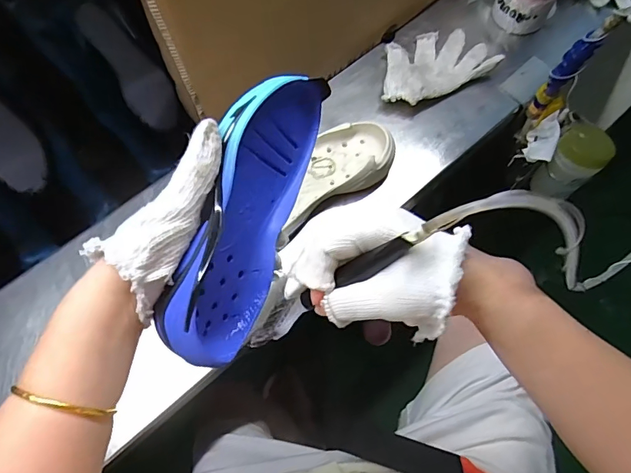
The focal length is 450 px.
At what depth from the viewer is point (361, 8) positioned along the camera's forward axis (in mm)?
648

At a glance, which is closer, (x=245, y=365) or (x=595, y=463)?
(x=595, y=463)

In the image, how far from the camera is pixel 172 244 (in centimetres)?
29.4

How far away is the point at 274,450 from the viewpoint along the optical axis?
60.0 centimetres

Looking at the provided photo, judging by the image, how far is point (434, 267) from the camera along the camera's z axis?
10.54 inches

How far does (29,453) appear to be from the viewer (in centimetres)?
25.3

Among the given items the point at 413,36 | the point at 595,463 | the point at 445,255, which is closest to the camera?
the point at 445,255

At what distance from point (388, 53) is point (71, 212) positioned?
19.34 inches

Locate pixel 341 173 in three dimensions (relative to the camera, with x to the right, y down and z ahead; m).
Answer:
(0.034, -0.080, 0.565)

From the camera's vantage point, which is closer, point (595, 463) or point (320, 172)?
point (595, 463)

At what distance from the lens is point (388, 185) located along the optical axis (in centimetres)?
60.4

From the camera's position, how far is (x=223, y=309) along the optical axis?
1.119 feet

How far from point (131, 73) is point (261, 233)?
0.442 metres

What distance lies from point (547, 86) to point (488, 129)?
0.093 meters

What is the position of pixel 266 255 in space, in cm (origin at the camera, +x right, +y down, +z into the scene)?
(-3.8, 1.5, 35.6)

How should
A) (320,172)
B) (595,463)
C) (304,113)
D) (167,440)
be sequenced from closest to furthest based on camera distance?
(595,463) < (304,113) < (320,172) < (167,440)

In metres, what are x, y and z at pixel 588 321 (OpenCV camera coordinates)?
(0.853, 0.265, 1.347)

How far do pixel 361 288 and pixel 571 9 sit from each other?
70.8 cm

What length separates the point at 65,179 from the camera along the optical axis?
637 millimetres

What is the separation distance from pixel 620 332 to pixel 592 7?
1.036 metres

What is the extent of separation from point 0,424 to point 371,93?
555mm

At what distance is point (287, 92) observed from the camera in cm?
35.2
